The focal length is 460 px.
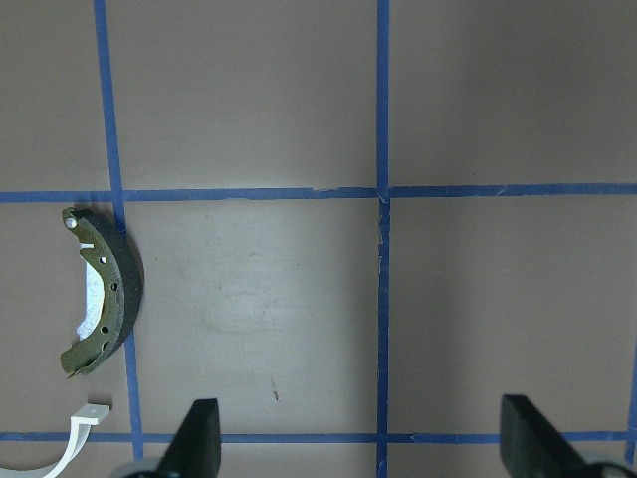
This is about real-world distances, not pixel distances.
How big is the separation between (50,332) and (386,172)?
35.1 cm

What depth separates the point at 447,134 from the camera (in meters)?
0.402

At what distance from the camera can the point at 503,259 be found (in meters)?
0.419

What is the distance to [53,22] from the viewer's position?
0.394 metres

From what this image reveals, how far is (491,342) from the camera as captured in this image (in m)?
0.432

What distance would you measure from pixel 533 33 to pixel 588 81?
0.062 meters

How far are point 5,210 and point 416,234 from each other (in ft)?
1.235

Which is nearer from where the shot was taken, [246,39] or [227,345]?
[246,39]

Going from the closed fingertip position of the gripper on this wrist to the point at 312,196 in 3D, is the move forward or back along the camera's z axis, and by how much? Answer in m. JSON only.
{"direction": "forward", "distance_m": 0.253}

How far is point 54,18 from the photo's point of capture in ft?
1.291

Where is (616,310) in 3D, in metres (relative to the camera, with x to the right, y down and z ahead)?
(0.272, 0.064, 0.424)

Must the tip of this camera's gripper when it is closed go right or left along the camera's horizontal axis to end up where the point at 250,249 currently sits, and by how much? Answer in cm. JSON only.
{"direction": "left", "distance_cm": 7.7}

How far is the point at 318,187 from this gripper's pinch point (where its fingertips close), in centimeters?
27.3

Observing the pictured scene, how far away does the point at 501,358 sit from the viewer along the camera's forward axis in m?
0.434

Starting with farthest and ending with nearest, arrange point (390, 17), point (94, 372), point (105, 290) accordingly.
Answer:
point (94, 372)
point (105, 290)
point (390, 17)

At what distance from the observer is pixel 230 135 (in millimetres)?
406

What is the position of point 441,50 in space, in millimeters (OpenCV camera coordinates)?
(102, -161, 390)

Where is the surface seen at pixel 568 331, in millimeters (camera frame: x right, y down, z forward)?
(230, 84, 428)

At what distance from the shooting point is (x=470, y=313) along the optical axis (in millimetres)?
428

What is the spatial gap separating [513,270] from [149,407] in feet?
1.213

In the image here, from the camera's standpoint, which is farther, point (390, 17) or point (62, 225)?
point (62, 225)

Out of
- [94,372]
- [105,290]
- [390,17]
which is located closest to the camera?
[390,17]

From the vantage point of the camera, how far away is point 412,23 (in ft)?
1.270

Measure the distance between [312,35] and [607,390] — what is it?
1.395 ft

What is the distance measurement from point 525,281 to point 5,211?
480 millimetres

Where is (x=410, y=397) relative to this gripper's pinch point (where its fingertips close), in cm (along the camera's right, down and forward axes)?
(7.3, 9.3, 28.3)
